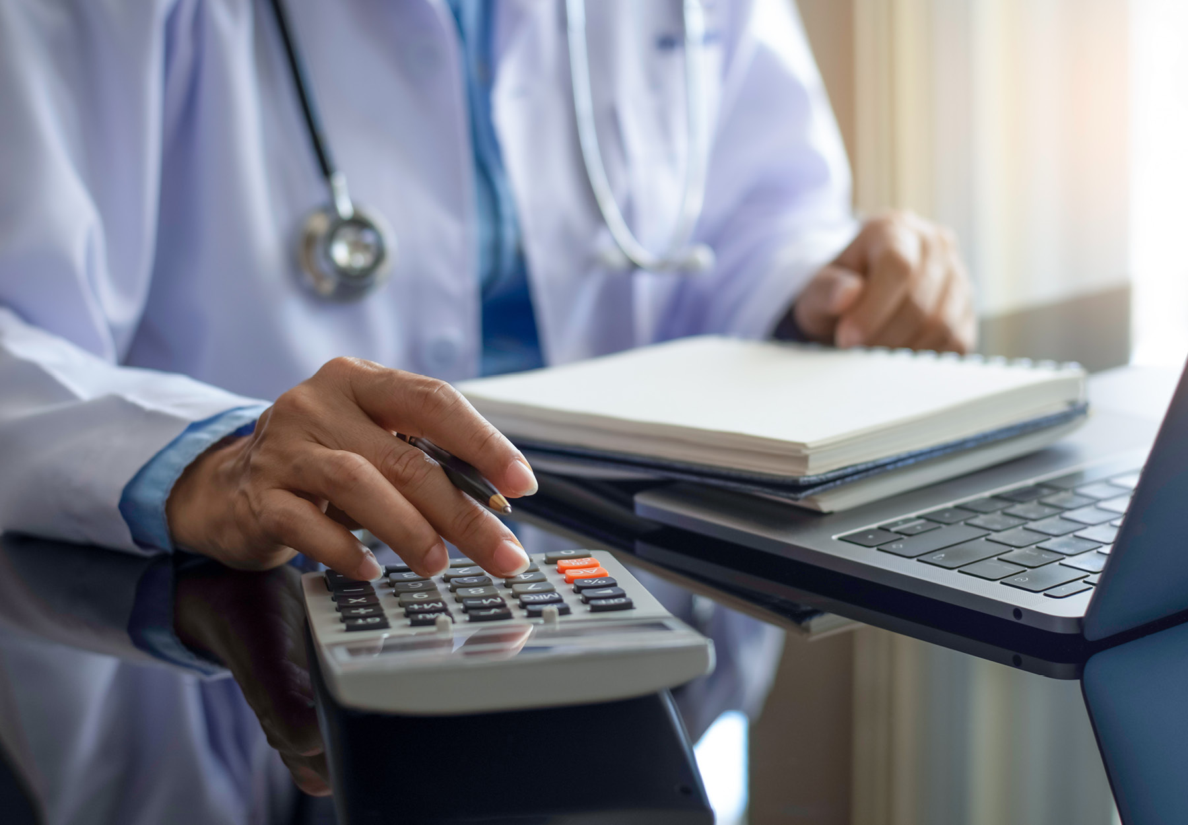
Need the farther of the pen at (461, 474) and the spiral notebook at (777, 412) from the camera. The spiral notebook is farther.
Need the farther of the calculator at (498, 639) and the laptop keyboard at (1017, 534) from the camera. The laptop keyboard is farther.
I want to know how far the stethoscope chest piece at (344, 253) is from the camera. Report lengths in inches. Around 30.2 in.
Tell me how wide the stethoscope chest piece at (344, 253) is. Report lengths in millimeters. Probably around 45 mm.
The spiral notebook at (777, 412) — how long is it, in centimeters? That's around 22.6 cm.
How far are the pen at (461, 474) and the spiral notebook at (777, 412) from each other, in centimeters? Roughly 14.3 cm in a straight line.
